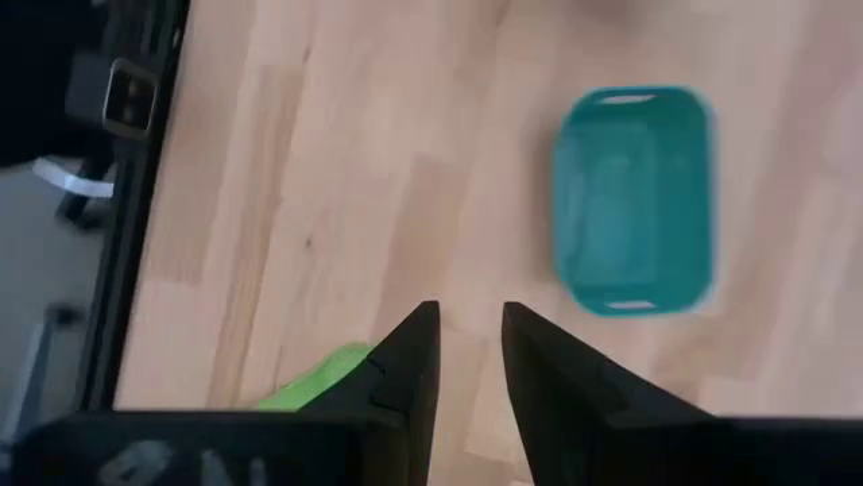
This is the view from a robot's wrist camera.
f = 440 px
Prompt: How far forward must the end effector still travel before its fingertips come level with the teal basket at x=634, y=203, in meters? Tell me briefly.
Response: It's 0.242 metres.

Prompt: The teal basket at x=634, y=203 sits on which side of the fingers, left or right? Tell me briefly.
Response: The teal basket at x=634, y=203? right.

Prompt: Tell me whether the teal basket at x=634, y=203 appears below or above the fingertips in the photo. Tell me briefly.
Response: The teal basket at x=634, y=203 appears above the fingertips in the photo.

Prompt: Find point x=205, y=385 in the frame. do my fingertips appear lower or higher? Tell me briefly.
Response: The fingertips are higher in the frame.

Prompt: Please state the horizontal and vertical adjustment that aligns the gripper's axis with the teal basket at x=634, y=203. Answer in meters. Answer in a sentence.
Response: Move the gripper 0.153 metres to the right and 0.038 metres down.

